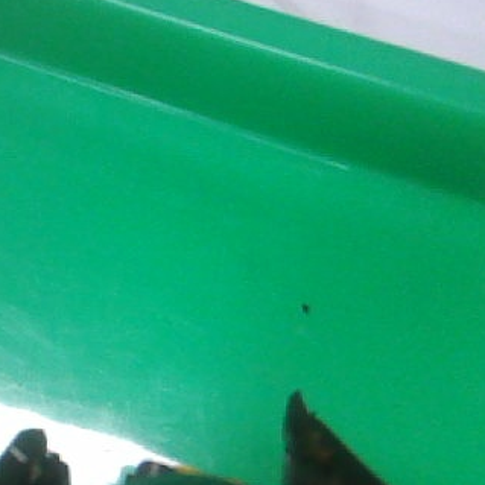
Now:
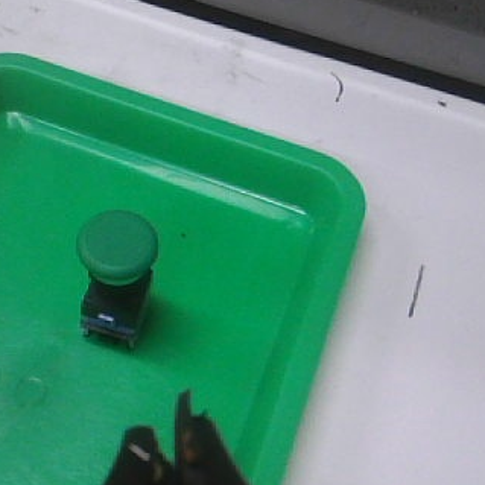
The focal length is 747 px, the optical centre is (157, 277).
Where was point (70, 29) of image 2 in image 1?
out of view
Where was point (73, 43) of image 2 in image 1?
out of view
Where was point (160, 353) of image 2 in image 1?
out of view
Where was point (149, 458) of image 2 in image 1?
on the gripper
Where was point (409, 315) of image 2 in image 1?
out of view
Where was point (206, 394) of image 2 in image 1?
out of view
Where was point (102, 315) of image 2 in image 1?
out of view
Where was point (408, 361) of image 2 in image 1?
out of view
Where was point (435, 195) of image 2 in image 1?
out of view
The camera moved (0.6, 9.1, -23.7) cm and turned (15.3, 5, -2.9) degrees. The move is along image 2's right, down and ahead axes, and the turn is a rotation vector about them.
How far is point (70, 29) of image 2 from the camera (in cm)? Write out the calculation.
Match in image 1: out of view, so can't triangulate
Depth ~ 53.3 cm
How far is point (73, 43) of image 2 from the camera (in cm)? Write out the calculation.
Match in image 1: out of view, so can't triangulate
Depth ~ 52.6 cm
